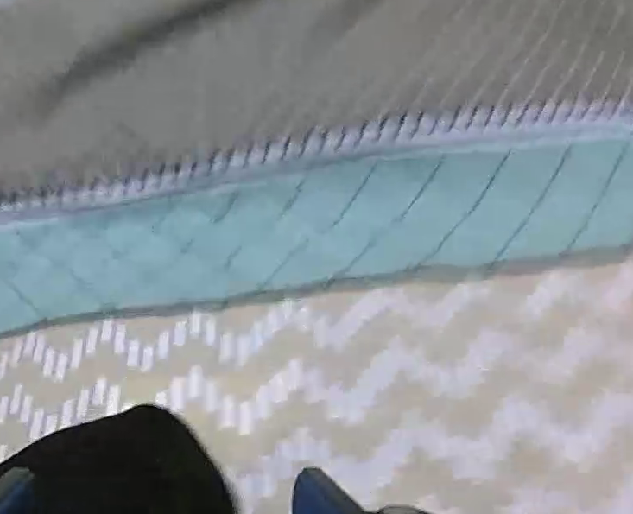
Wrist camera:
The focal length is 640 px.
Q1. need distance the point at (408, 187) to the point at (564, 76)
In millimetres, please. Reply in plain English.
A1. I'd say 102 mm.

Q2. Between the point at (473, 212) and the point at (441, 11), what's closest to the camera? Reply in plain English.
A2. the point at (473, 212)

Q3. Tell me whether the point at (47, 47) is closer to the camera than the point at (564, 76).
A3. Nope.

